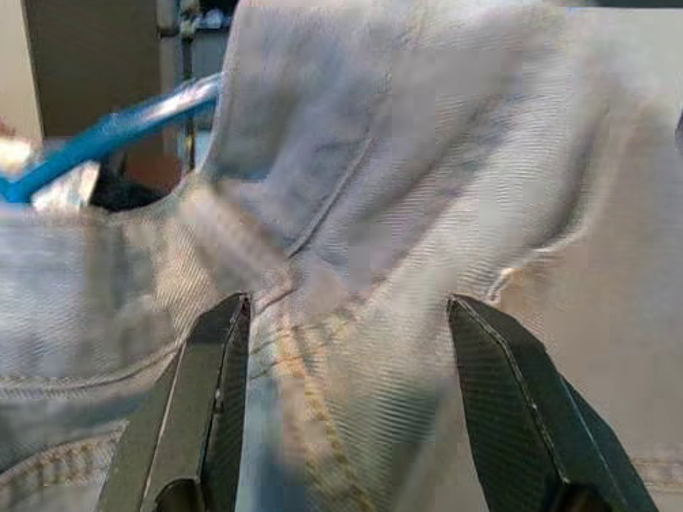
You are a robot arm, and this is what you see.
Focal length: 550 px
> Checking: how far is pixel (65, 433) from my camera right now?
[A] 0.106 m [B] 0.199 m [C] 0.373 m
[A] 0.106 m
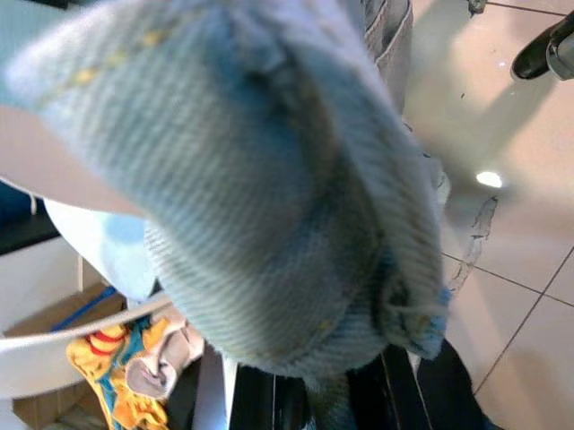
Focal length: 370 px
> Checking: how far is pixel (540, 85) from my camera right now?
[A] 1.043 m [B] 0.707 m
[B] 0.707 m
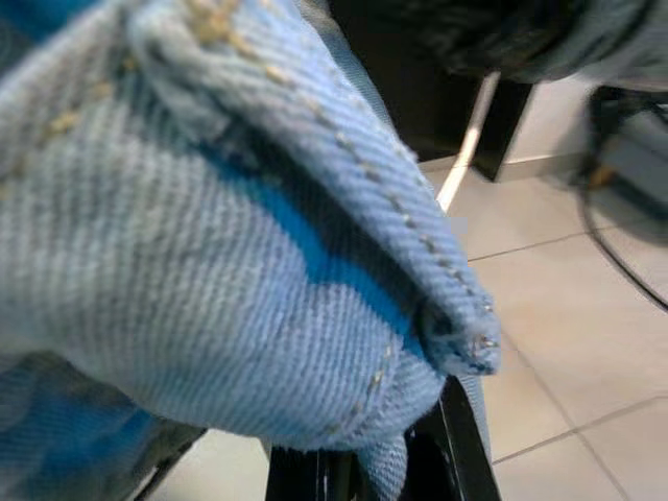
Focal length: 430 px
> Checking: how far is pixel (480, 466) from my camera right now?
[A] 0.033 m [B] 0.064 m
[B] 0.064 m
